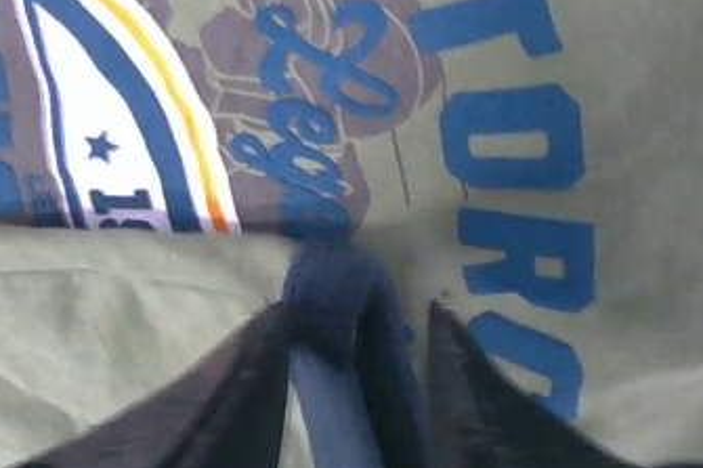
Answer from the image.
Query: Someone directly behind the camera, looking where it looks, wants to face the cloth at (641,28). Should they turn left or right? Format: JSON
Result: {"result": "right"}
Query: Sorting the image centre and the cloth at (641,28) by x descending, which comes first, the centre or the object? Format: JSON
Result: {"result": "the object"}
